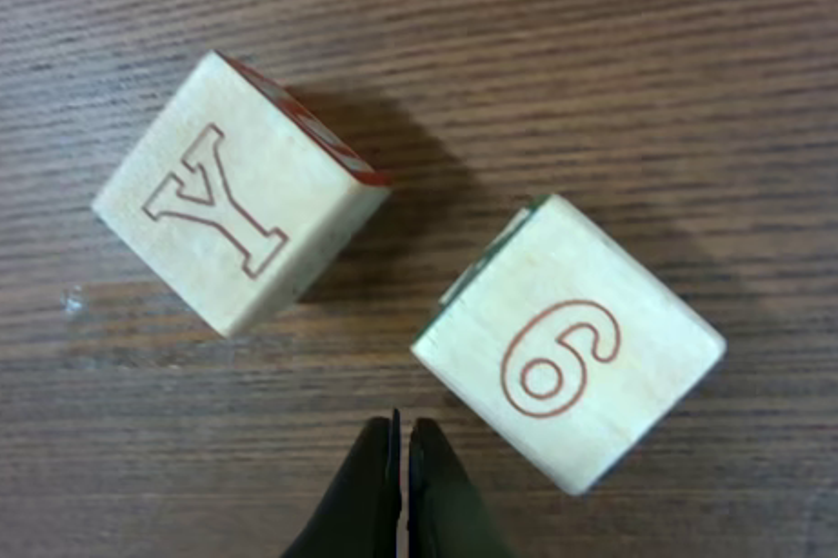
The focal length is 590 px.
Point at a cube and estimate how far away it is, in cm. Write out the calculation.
Pixel: (564, 342)
Opposite edges: (476, 264), (653, 423)
Apparent span = √((653 − 476)² + (423 − 264)²) = 238 px
Physical span ≈ 3.1 cm
Depth = focal length × physical span ÷ apparent span = 590 × 3.1 ÷ 238 = 7.7 cm
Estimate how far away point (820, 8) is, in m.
0.097
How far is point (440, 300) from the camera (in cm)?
10.9
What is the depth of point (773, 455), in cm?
10.2
